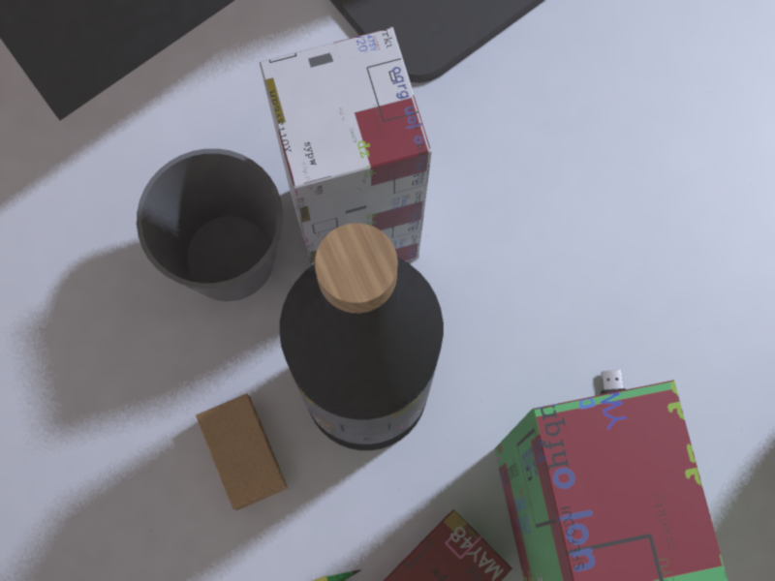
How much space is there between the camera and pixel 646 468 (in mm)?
515

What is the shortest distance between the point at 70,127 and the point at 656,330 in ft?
1.316

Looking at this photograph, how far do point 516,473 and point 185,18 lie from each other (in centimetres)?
31.4

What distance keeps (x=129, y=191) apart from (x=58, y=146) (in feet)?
0.186

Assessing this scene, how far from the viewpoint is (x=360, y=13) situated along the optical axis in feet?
2.476

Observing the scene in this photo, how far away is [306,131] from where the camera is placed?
54.0 cm

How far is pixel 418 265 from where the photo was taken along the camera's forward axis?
2.375 ft

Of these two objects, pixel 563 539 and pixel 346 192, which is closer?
pixel 563 539

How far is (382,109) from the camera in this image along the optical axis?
543mm

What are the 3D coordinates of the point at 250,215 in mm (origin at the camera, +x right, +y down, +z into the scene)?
(-86, -47, 717)

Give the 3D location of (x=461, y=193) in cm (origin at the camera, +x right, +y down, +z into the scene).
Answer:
(4.8, -6.3, 73.6)

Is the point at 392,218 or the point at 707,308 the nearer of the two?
the point at 392,218

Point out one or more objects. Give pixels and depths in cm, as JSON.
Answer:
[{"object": "box", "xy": [241, 451], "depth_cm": 67.3}, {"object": "bottle", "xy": [361, 339], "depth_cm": 47.0}]

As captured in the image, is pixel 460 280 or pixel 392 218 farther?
pixel 460 280

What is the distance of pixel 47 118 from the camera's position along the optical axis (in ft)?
2.449

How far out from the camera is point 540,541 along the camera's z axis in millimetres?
579

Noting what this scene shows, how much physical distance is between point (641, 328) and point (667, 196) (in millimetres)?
90

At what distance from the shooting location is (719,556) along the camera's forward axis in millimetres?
506
